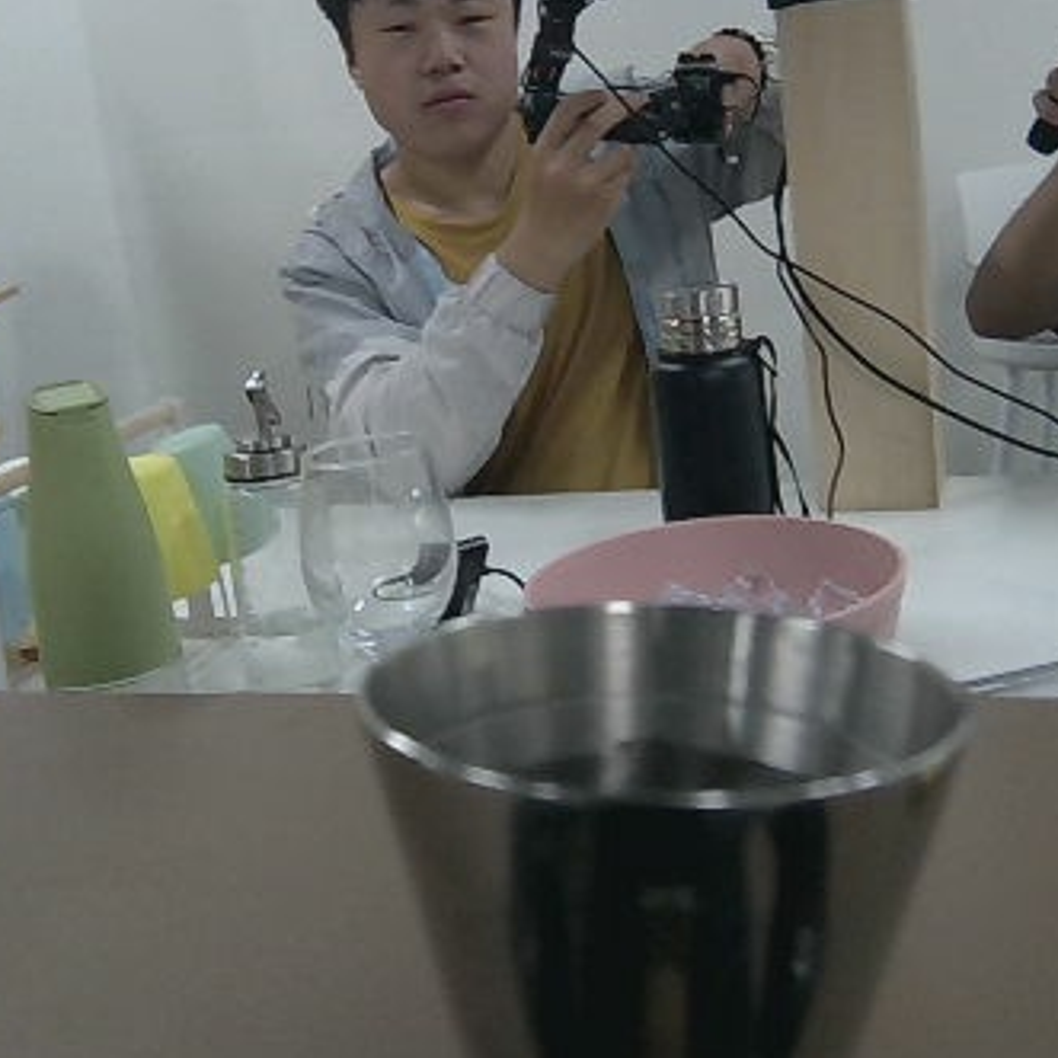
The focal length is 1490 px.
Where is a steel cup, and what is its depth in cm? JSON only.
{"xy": [666, 890], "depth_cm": 19.7}
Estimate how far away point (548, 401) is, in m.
1.40
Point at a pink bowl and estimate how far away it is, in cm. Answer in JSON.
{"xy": [720, 573], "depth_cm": 85.2}
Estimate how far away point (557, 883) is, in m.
0.20
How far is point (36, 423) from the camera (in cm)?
74.2
